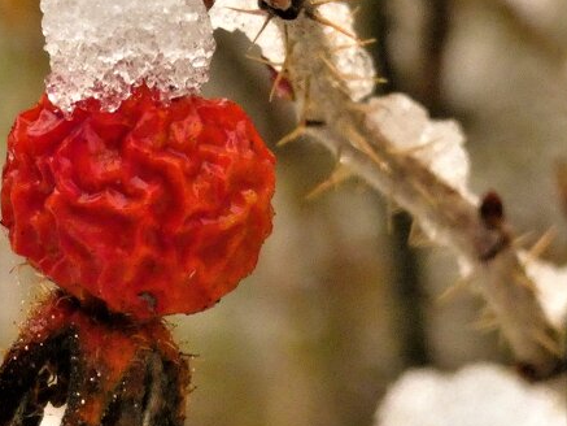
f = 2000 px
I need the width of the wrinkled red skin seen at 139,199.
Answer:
roughly 2 cm
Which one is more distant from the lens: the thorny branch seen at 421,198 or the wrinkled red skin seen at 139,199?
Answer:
the thorny branch
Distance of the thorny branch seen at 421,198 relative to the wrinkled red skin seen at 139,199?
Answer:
roughly 3 cm
